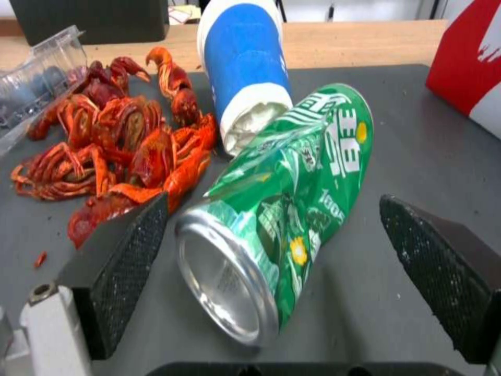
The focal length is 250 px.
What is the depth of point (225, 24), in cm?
23.2
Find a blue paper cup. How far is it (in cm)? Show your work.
Location: (245, 73)
Edge pixels: (208, 79), (287, 69)
Apparent size = √((287 − 208)² + (79 − 69)²) = 80 px
Real size ≈ 7.2 cm
Depth = focal length × real size ÷ apparent size = 250 × 7.2 ÷ 80 = 22.5 cm
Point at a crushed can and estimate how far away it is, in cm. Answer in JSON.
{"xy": [285, 209], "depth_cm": 11.1}
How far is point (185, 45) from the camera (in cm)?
44.6
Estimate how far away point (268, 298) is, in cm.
9.7
